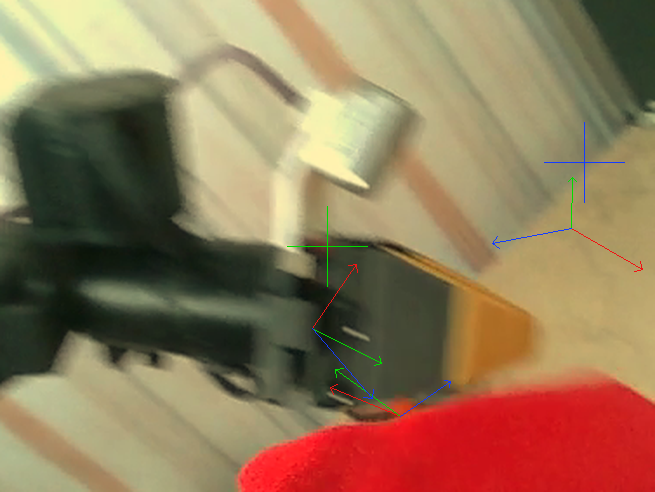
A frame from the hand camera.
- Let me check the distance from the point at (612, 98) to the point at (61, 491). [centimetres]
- ~81.3 cm
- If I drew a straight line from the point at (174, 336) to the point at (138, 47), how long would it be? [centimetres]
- ~48.7 cm
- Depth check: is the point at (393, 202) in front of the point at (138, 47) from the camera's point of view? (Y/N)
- N
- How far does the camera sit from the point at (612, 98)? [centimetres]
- ~85.5 cm
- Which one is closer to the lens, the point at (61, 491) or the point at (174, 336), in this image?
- the point at (174, 336)
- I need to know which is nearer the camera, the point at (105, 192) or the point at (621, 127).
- the point at (105, 192)
